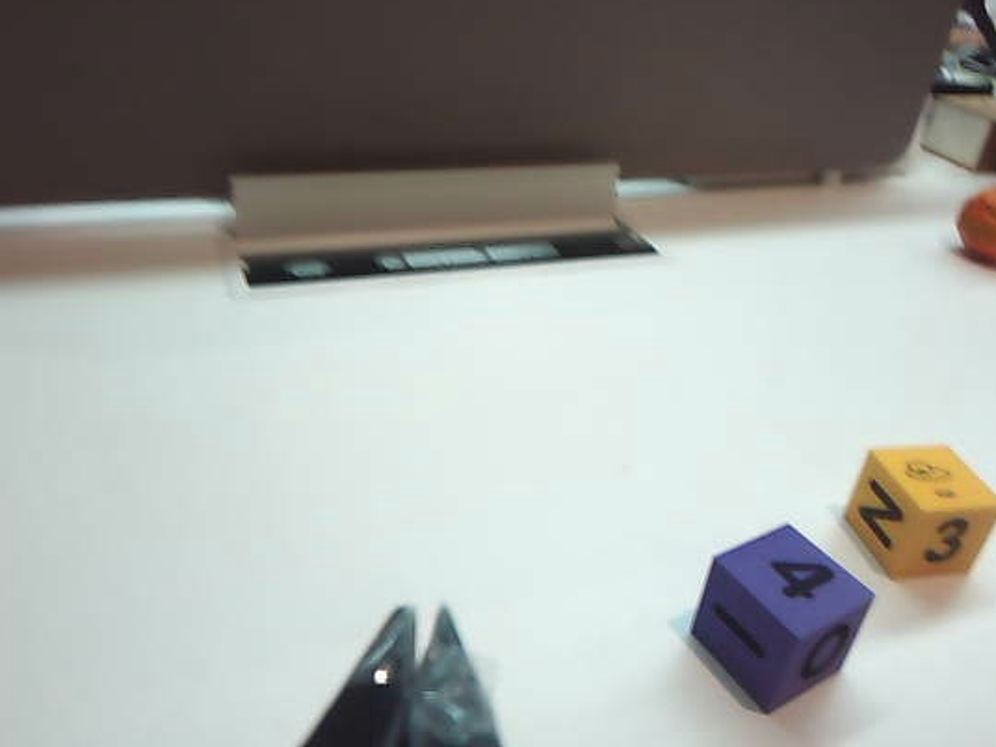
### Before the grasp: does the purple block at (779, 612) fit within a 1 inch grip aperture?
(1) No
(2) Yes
1

